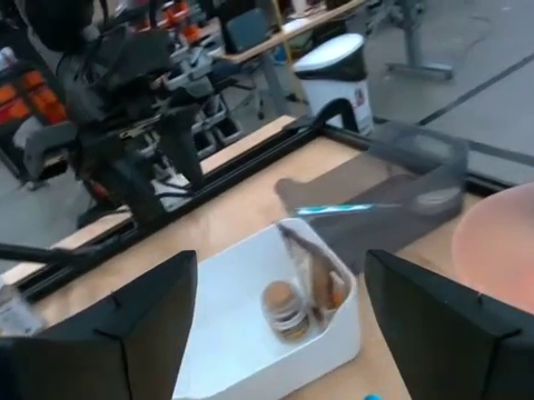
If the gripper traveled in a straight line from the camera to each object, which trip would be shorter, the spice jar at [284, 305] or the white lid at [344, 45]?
the spice jar
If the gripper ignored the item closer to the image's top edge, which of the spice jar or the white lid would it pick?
the spice jar
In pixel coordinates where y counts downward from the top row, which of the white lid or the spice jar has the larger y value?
the spice jar
